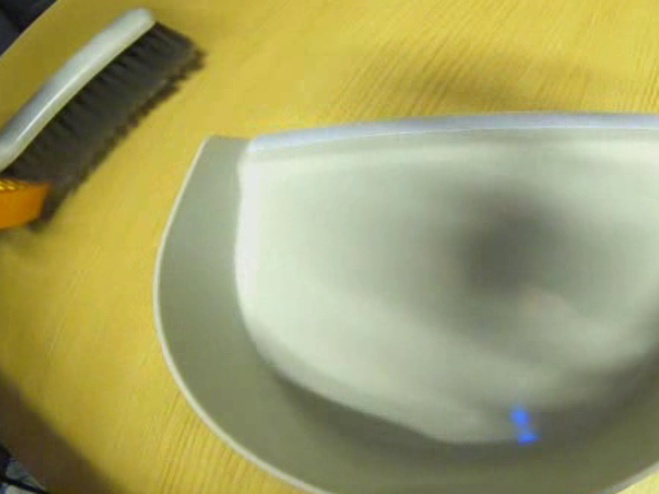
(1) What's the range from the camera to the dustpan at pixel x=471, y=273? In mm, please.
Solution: 161mm
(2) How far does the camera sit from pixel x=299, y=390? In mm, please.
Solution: 165mm
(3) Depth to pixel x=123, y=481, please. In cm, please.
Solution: 19.9cm
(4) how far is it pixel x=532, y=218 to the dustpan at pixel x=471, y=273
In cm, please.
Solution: 3.2cm
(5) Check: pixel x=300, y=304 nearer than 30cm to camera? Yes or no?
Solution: yes
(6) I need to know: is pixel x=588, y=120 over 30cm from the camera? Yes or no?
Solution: no
